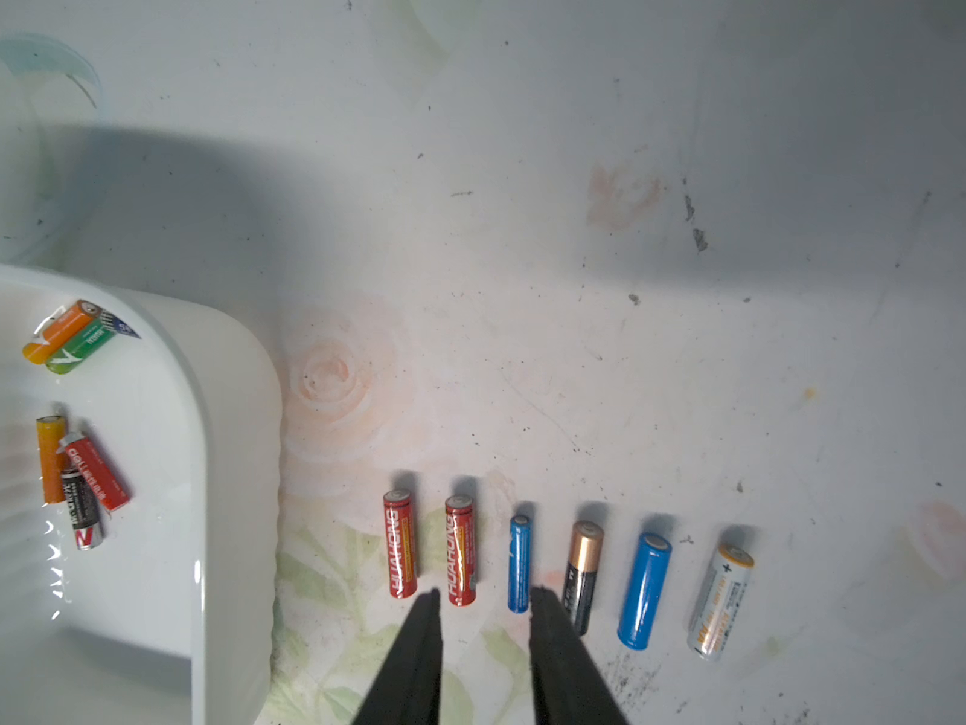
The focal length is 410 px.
Prompt: What's the fingertip-to-target distance if the target is the white battery near (729, 575)? Use centimeters. Digits only.
Response: 14.1

Prompt: Is the slim red battery near (81, 451) left or right of the gripper, and by how much? Use centimeters.
Response: left by 20.4

Prompt: Which side of the fingers is the orange battery near (49, 426) on, and how far over? Use centimeters.
Response: left by 22.1

Prompt: Robot, how far forward along the gripper's pointing direction is the orange battery near (49, 426) from your fingertips? Use centimeters. Digits only.
Response: 11.2

Prompt: What's the forward offset of the slim red battery near (81, 451) from the fingertips along the tool axis? Use centimeters. Digits only.
Response: 10.6

